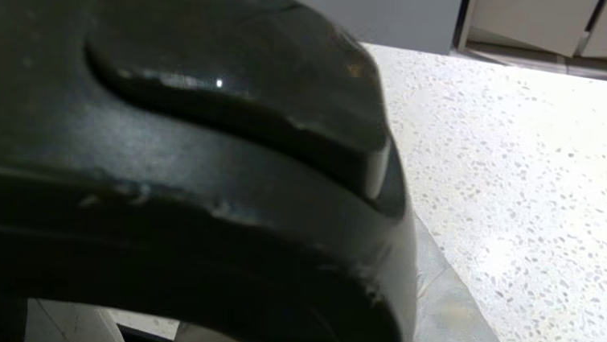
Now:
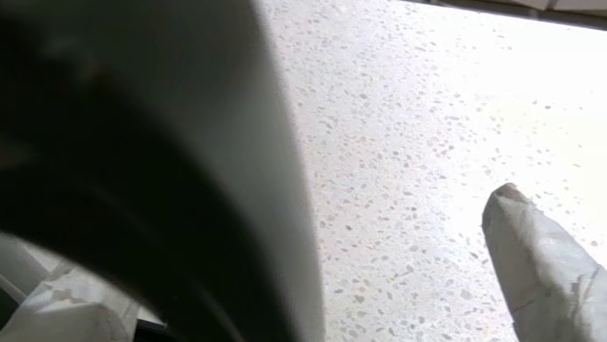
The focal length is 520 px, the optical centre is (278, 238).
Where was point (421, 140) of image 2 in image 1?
[449, 184]
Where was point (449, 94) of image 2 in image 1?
[476, 141]
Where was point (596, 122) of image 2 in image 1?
out of view
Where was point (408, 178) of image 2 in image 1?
[436, 219]
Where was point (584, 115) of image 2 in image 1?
out of view
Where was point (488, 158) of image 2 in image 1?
[513, 202]
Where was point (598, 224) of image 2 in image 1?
out of view
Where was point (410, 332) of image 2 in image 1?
out of view
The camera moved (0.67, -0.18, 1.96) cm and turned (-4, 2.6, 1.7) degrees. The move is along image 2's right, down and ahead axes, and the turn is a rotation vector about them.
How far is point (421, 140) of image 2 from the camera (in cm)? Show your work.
Same point in image 1: (449, 184)
Lens distortion: small
Without the rotation = (449, 184) rotated by (4, -2.6, -1.7) degrees = (423, 143)
Parallax in y = 143 - 140 = 3 px, too small to triangulate
Estimated depth ≈ 29.2 cm
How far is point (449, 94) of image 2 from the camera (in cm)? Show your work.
Same point in image 1: (476, 141)
Lens distortion: small
Without the rotation = (476, 141) rotated by (4, -2.6, -1.7) degrees = (449, 99)
Parallax in y = 99 - 94 = 5 px, too small to triangulate
Estimated depth ≈ 31.1 cm
